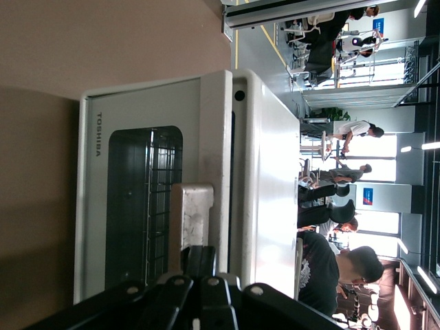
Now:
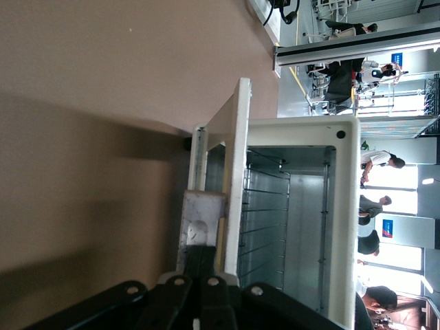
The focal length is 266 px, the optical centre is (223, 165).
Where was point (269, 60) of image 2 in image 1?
[215, 20]
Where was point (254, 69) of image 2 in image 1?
[194, 31]
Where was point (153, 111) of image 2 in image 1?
[21, 76]
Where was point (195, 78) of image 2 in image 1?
[95, 38]
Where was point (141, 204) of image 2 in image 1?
[13, 193]
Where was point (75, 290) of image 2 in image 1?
out of view
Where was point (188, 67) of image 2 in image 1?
[80, 22]
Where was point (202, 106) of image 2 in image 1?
[111, 73]
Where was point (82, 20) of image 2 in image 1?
out of view
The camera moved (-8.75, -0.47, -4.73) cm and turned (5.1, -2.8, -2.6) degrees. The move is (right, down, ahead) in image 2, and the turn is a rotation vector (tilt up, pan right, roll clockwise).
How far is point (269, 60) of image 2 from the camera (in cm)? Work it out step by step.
In image 1: (215, 20)
Lens distortion: small
With the camera's turn undone = (215, 20) rotated by (-5.1, 2.8, 2.6) degrees = (234, 49)
Parallax in x = 234 - 269 = -35 px
Pixels from centre = 234 - 223 = 11 px
Depth = (focal length · move right - pixels from centre · move ahead) / parallax = (266 · (-8.75) - 11 · (-4.73)) / (-35) = (-2327.5 - (-52.03)) / (-35) = -2275.47 / (-35) = 65.0 cm
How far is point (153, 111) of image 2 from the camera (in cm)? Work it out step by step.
In image 1: (21, 76)
Lens distortion: small
With the camera's turn undone = (21, 76) rotated by (-5.1, 2.8, 2.6) degrees = (49, 96)
Parallax in x = 49 - 153 = -104 px
Pixels from centre = 49 - 223 = -174 px
Depth = (focal length · move right - pixels from centre · move ahead) / parallax = (266 · (-8.75) - (-174) · (-4.73)) / (-104) = (-2327.5 - 823.02) / (-104) = -3150.52 / (-104) = 30.3 cm
